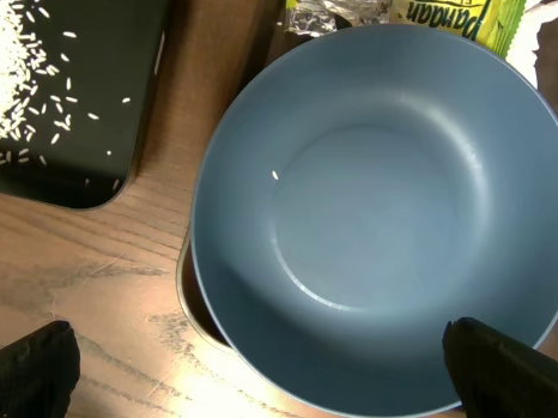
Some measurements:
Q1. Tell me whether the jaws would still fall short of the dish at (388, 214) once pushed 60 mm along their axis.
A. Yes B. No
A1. A

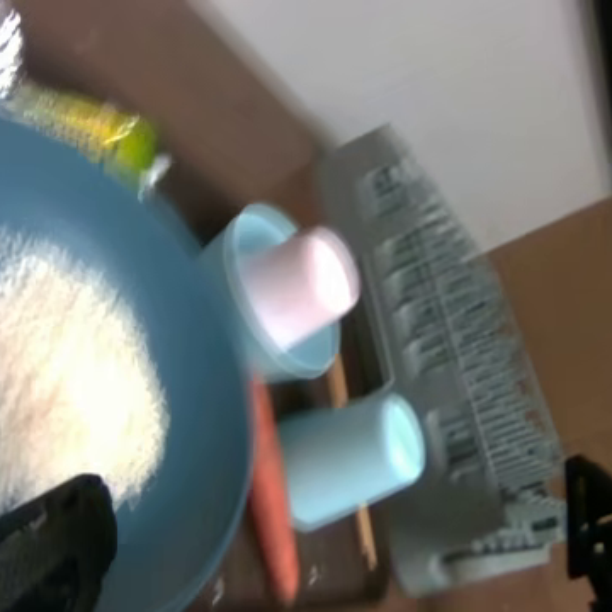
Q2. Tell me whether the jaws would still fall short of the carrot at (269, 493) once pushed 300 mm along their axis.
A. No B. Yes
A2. A

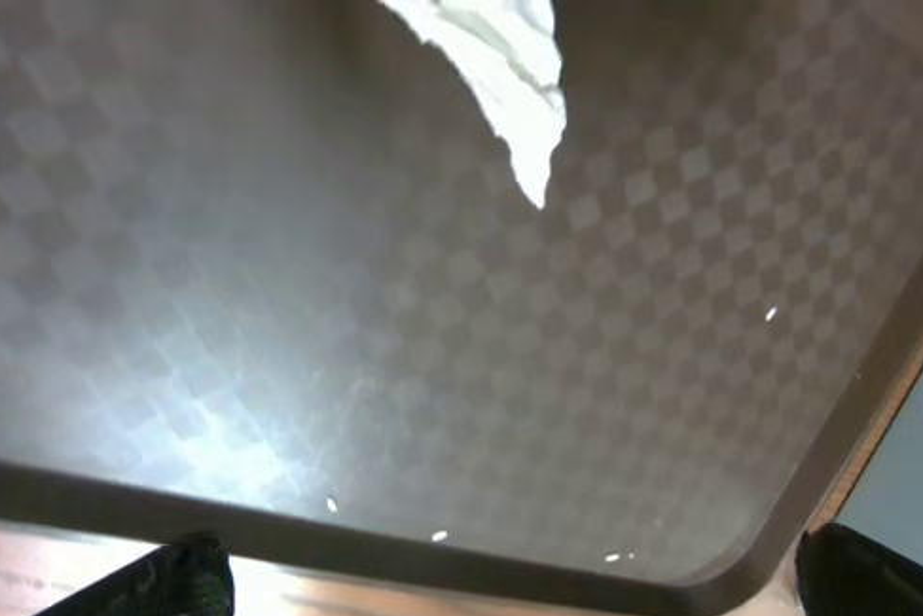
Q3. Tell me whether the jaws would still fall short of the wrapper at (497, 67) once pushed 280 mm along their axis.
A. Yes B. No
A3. B

